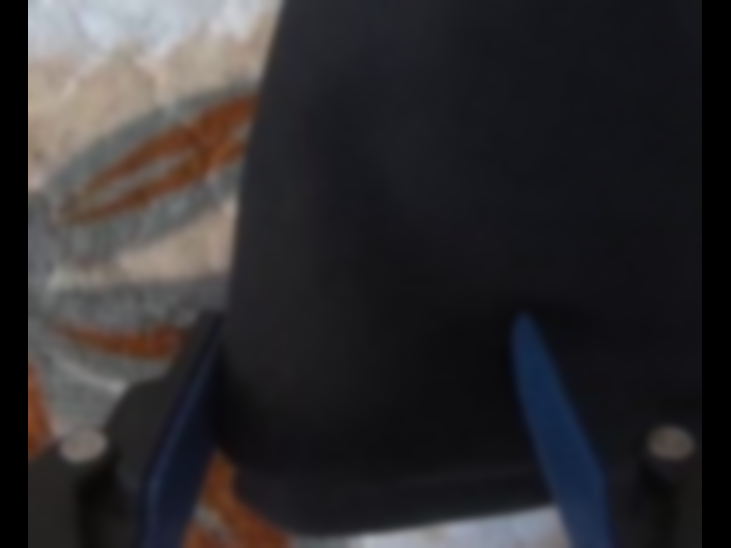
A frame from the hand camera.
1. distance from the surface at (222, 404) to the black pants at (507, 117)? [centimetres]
Roughly 7.4 cm in a straight line.
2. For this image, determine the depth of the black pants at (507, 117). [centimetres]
Depth: 11.4 cm.
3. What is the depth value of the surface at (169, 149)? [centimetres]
About 13.0 cm from the camera.
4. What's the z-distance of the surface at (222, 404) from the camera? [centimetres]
11.0 cm from the camera.
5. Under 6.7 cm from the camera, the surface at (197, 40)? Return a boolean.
false
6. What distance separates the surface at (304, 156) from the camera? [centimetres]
11.1 cm or so.
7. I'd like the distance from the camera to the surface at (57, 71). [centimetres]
12.0 cm.
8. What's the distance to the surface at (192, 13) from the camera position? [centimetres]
I'd estimate 13.1 cm.
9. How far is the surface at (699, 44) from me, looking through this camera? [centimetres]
Roughly 12.2 cm from the viewpoint.
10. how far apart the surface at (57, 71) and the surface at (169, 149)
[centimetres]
About 3.0 cm.
